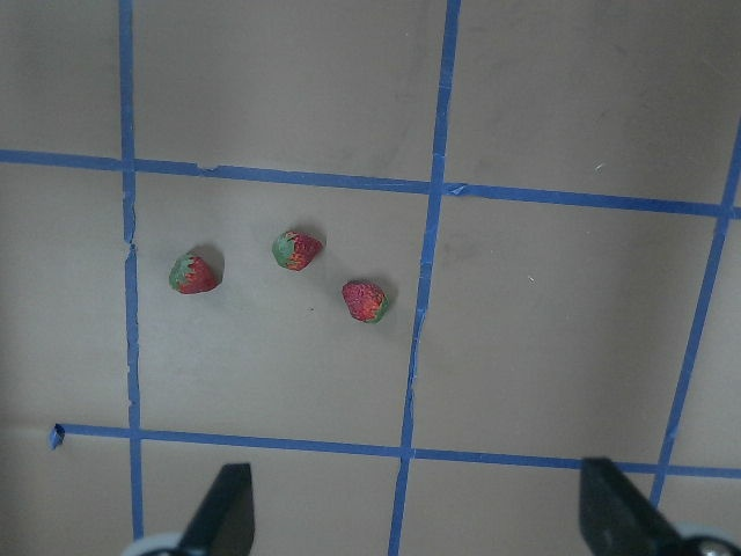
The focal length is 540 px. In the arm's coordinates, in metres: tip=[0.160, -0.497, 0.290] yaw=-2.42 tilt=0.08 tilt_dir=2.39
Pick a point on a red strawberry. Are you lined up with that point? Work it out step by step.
Red strawberry: at (294, 249)
Spot straight below the gripper: (386, 284)
Error right in the image ≈ -0.070 m
Error up in the image ≈ 0.036 m
Image right, in the arm's axes = (cos(yaw), sin(yaw)) = (cos(-2.42), sin(-2.42)) = (-0.751, -0.661)
Image up, in the arm's axes = (-sin(yaw), cos(yaw)) = (0.661, -0.751)
Move = error right · image right + error up · image up = -0.070 · (-0.751, -0.661) + 0.036 · (0.661, -0.751) = (0.076, 0.019) m
Goal = tip + move = (0.160, -0.497) + (0.076, 0.019) = (0.236, -0.478) m
Distance to move = √(0.076² + 0.019²) = 0.078 m
Lined up (within 0.02 m)? 0.078 ≥ 0.02, so no
